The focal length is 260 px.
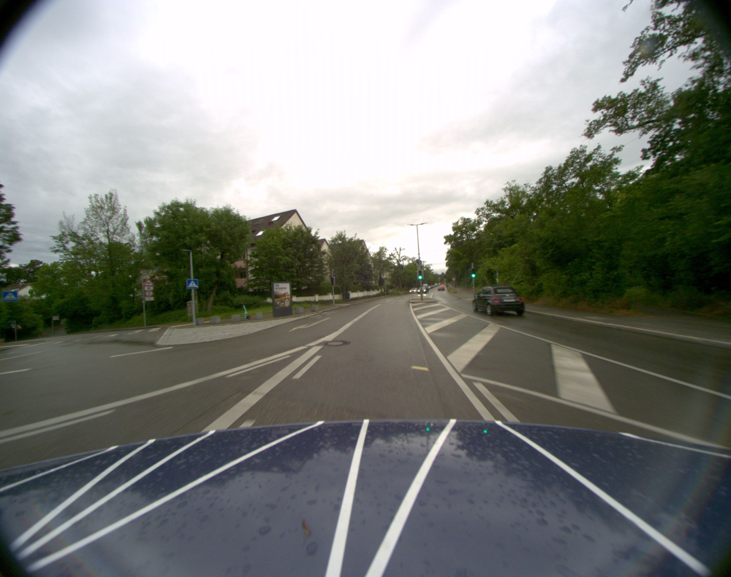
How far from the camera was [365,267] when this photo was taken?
4399cm

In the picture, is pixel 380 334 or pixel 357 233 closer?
pixel 380 334

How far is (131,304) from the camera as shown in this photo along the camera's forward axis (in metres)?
31.9

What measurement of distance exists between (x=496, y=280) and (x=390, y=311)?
17.1 m

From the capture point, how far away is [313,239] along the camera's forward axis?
1152 inches

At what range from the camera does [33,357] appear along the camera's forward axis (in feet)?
31.6

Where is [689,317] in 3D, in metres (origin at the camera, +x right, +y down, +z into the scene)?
(13.60, 1.12, 10.82)

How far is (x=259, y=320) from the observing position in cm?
1735

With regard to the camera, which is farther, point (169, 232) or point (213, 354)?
point (169, 232)

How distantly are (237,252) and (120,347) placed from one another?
13.7 metres

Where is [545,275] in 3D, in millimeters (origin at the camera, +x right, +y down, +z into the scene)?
(12397, -1126, 17841)

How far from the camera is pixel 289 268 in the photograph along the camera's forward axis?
96.6 feet

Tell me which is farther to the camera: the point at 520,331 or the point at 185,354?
the point at 520,331

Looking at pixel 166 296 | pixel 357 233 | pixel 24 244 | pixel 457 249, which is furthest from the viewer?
pixel 457 249

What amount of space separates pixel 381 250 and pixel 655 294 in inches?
2350

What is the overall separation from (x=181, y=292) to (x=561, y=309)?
108ft

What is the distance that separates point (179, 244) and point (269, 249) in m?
8.25

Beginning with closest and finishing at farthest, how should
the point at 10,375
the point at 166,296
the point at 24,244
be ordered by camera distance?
the point at 10,375, the point at 24,244, the point at 166,296

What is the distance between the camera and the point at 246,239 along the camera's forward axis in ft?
79.0

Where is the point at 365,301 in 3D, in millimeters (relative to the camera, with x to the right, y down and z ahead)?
(-207, 1324, 35145)

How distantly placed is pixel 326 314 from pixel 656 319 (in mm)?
17041

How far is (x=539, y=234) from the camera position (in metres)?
14.9

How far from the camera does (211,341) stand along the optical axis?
33.4ft
